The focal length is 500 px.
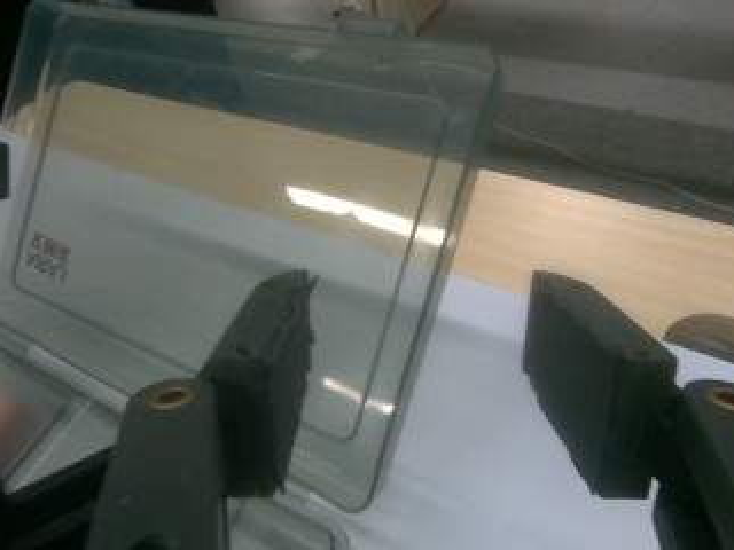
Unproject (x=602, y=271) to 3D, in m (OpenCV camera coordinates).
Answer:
(0.118, -0.002, 0.248)

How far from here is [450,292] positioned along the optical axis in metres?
0.229

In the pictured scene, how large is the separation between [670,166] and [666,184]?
0.222ft

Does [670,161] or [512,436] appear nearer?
[512,436]

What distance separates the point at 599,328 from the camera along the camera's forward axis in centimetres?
7.8

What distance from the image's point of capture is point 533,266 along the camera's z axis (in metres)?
0.256

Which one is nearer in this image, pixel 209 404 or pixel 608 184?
pixel 209 404

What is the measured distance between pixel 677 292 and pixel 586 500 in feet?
0.396

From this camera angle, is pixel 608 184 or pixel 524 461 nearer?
pixel 524 461

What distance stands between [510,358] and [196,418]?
0.538 ft

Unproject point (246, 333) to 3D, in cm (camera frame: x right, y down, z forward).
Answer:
(-1.9, 0.9, 7.8)

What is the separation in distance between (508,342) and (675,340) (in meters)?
0.078

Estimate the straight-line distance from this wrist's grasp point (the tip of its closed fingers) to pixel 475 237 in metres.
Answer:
0.172

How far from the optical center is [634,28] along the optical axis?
1.619 metres

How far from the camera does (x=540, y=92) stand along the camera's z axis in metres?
1.447

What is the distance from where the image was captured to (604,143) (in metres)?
1.272

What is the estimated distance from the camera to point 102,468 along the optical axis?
0.063m

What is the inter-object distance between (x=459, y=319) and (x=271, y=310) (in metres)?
0.146

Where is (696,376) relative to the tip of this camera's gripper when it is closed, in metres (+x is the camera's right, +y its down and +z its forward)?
(0.115, 0.032, 0.074)

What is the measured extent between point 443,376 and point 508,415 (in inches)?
1.14

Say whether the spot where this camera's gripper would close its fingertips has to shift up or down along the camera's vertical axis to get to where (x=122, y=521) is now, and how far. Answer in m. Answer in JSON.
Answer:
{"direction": "down", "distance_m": 0.017}

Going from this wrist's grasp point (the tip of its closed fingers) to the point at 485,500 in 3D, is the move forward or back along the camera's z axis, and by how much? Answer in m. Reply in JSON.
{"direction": "forward", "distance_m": 0.060}

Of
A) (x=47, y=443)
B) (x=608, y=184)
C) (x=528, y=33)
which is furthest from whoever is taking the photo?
(x=528, y=33)

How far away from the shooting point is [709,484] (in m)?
0.055

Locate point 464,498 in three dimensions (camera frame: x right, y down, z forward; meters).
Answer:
(0.034, 0.078, 0.174)

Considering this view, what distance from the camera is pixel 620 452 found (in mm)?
73

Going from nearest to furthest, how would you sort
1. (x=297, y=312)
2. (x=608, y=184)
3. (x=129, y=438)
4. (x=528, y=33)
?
(x=129, y=438), (x=297, y=312), (x=608, y=184), (x=528, y=33)
